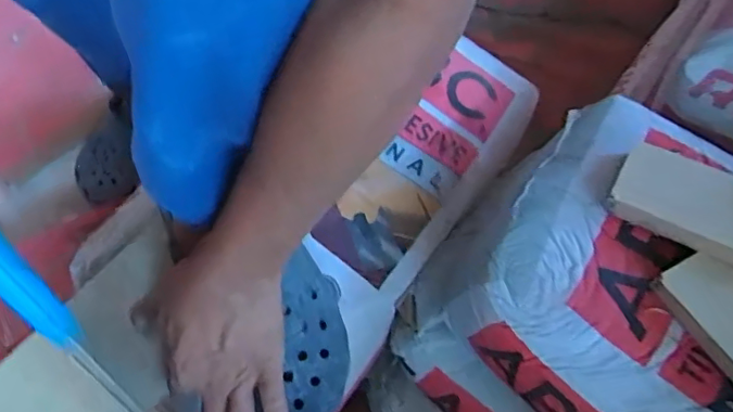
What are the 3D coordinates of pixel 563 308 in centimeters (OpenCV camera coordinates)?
(15.0, 7.8, 51.6)

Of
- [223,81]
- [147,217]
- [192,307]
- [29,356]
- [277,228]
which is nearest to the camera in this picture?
[223,81]

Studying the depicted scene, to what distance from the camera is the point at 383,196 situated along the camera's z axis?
0.649 m

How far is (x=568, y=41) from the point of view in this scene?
138.3 cm

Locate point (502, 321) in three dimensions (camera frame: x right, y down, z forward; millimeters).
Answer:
(103, 89, 511)

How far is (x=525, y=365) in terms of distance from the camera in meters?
0.511

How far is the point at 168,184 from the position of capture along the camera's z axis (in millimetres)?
394

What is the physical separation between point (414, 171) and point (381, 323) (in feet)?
0.534

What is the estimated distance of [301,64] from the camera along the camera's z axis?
0.288m

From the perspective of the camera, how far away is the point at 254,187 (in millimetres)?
364

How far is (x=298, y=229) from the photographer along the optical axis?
0.377 metres

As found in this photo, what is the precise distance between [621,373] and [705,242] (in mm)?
123

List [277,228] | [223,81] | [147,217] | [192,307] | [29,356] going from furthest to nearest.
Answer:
[147,217]
[29,356]
[192,307]
[277,228]
[223,81]

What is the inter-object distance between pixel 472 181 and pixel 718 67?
0.781 ft

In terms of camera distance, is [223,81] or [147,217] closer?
[223,81]

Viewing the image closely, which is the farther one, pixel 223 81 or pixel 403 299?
pixel 403 299

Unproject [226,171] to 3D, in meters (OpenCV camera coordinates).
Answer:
(-0.091, -0.022, 0.389)

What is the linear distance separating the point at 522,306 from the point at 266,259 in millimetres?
220

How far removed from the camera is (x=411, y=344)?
603mm

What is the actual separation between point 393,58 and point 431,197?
1.317 feet

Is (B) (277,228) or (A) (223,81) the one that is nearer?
(A) (223,81)

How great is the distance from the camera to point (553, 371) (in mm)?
502

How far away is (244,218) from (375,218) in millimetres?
277
